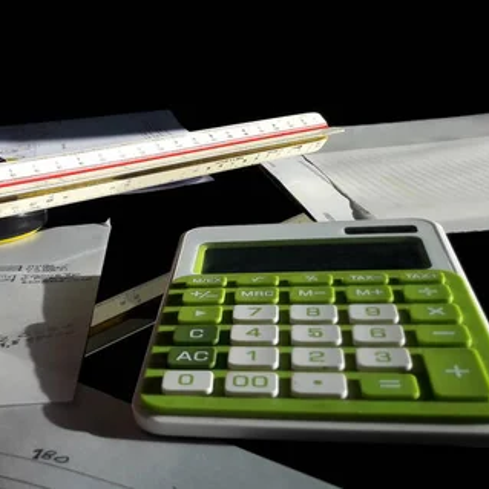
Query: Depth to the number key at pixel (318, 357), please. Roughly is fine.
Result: About 34 cm.
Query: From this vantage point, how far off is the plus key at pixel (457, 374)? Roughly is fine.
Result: About 33 cm.
